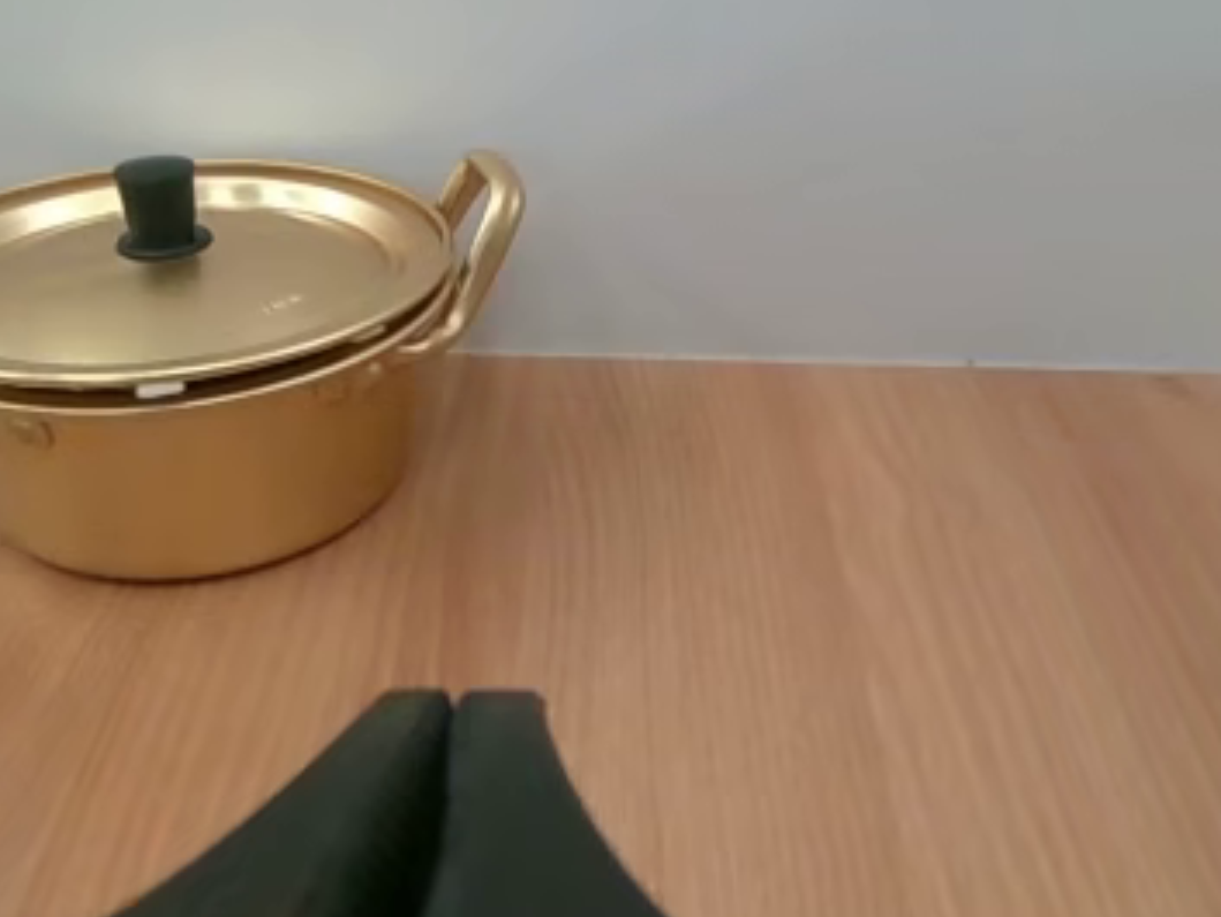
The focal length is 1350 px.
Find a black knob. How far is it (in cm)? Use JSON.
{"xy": [153, 181], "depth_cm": 39.2}
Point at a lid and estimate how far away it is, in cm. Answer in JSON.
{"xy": [160, 268], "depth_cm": 39.6}
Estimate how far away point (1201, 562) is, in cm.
39.4
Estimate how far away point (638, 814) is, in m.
0.307
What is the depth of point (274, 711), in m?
0.337
